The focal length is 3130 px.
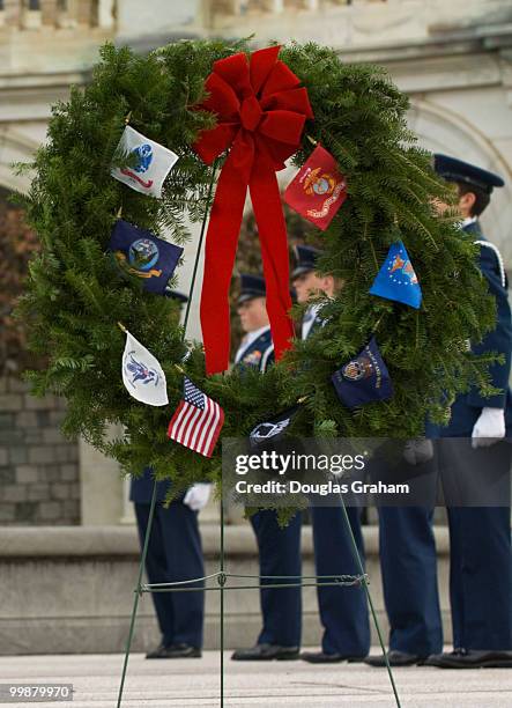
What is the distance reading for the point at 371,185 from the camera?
8075 millimetres

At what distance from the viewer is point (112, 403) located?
315 inches

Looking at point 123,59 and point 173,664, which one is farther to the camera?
point 173,664

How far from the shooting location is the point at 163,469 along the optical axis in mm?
7940

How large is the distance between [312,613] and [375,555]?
0.60 m

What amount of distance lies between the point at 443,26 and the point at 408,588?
8796 mm

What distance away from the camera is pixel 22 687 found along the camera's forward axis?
362 inches

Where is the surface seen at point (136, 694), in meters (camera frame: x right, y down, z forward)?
(-0.35, 0.99, 9.06)

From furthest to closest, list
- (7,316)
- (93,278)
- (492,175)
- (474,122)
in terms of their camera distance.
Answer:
(7,316) → (474,122) → (492,175) → (93,278)

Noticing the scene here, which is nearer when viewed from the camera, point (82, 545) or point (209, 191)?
point (209, 191)

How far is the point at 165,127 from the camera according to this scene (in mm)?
8148

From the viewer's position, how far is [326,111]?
8.23 metres

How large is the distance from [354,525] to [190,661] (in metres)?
1.76

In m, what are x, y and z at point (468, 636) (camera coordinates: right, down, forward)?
(0.72, 0.96, 10.65)

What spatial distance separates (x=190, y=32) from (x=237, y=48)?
11818mm

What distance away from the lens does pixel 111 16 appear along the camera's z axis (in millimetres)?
20727

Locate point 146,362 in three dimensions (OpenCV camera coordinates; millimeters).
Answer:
(-276, 22, 7860)

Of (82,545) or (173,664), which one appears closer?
(173,664)

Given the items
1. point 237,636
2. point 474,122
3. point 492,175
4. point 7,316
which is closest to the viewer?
point 492,175

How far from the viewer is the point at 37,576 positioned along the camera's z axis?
1555 cm

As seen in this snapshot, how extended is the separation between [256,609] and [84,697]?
6.51 meters

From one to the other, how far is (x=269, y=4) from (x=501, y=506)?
1051 cm

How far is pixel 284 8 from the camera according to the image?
2038 centimetres
